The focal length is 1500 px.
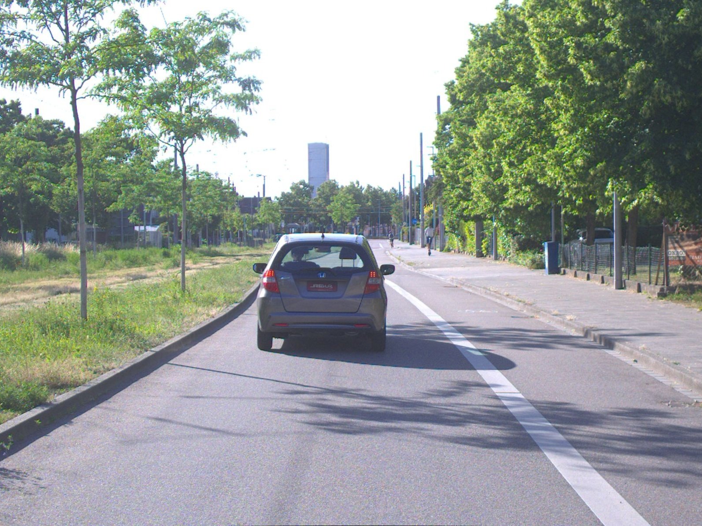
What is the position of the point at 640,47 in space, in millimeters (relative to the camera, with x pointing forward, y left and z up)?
(28798, -5551, 4114)

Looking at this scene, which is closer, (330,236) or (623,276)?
(330,236)

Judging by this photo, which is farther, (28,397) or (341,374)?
(341,374)

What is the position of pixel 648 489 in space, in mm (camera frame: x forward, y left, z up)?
(9454, -1868, -1417)

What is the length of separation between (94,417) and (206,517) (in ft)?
14.7

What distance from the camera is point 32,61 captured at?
17999 millimetres

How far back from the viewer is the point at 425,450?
11.1m

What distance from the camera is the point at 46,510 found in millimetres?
8422

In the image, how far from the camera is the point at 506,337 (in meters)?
22.5

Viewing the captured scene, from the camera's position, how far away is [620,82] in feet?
94.8

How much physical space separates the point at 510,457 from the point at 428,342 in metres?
10.8

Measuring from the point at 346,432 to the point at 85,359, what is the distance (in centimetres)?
420

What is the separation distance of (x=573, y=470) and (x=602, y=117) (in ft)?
69.8

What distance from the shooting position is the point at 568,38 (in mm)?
30976

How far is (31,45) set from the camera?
60.8ft

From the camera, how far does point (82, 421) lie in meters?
12.3

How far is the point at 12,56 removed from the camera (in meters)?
18.4

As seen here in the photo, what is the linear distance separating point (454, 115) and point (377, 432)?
60.4 m

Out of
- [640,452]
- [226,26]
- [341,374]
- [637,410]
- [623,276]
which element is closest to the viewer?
[640,452]

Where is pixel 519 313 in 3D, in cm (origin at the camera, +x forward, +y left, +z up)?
(2898, -325, -97)

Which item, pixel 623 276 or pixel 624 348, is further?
pixel 623 276

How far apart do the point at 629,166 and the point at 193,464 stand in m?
21.3

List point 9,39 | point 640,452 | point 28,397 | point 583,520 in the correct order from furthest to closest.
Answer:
point 9,39, point 28,397, point 640,452, point 583,520
